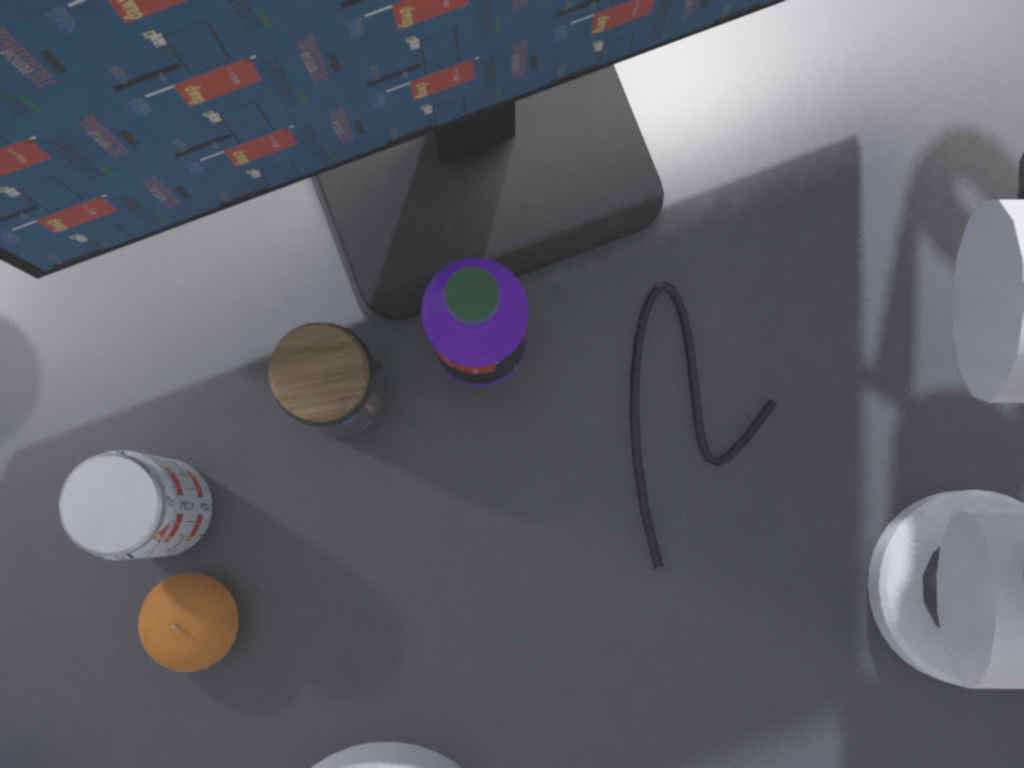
Q1. Would the jar at [134, 506] be more than 1300 mm from the camera in this shot?
[A] Yes
[B] No
A1. B

Q2. the depth at the monitor at [324, 97]?
[A] 678 mm
[B] 1455 mm
A2. A

Q3. Please report the distance between the lens and the bottle at [476, 320].
[A] 346 mm
[B] 722 mm
[C] 166 mm
A3. B

Q4. For this image, determine the depth of the point at [568, 203].
[A] 439 mm
[B] 907 mm
A4. B

